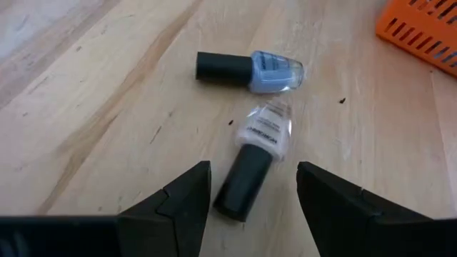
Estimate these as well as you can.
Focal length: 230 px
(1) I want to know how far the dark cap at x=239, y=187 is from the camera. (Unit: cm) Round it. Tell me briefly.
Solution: 10 centimeters.
